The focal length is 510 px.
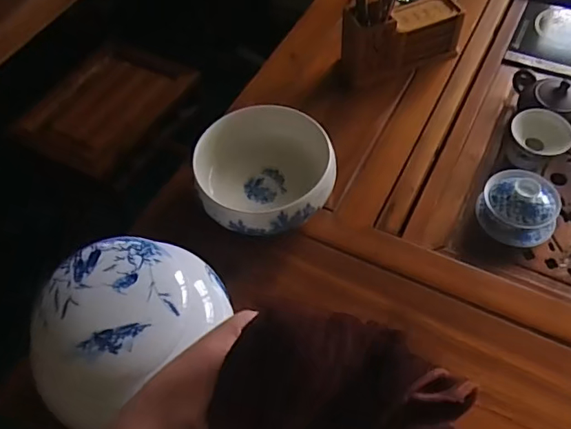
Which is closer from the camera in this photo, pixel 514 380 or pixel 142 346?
pixel 142 346

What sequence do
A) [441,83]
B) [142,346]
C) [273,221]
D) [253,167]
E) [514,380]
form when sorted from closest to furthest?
[142,346] < [514,380] < [273,221] < [253,167] < [441,83]

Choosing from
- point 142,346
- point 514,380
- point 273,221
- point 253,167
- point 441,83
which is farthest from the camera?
point 441,83

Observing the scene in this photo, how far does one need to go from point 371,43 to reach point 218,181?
0.33m

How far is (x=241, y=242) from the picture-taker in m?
0.69

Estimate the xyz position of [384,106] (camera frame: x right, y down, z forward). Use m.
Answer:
(0.157, -0.171, 0.812)

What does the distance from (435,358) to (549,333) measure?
0.13 metres

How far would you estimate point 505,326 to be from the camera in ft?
1.91

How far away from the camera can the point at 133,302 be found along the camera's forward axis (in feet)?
1.47

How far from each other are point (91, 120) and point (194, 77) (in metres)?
0.30

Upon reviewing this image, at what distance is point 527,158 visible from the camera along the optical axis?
0.75m

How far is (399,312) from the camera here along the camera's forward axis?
1.992 feet

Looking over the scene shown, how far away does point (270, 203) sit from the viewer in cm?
71.6

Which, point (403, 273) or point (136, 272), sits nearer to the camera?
point (136, 272)

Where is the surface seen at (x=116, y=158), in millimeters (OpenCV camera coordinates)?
(-431, -143, 1307)

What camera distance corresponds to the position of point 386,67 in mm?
830

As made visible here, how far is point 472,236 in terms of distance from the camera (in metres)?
0.71

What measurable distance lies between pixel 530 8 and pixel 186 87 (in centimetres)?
82.3

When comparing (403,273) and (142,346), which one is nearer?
(142,346)

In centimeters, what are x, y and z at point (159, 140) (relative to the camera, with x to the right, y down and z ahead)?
(-32.8, -19.3, 133.2)

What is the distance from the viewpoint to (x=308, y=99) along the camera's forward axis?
83.2 centimetres

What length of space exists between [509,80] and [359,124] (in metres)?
0.29

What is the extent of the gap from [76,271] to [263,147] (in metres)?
0.33
